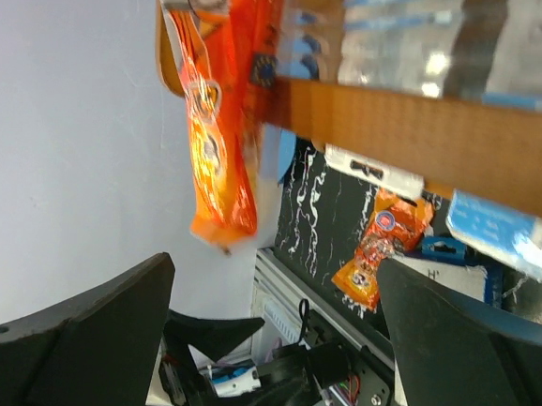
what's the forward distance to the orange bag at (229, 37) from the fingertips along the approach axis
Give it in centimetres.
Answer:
The orange bag at (229, 37) is 4.8 centimetres ahead.
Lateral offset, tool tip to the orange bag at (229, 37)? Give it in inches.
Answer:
0.6 inches to the left, more or less.
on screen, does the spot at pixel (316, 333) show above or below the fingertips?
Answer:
In the photo, the spot at pixel (316, 333) is below the fingertips.
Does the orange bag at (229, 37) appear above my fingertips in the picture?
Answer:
Yes.
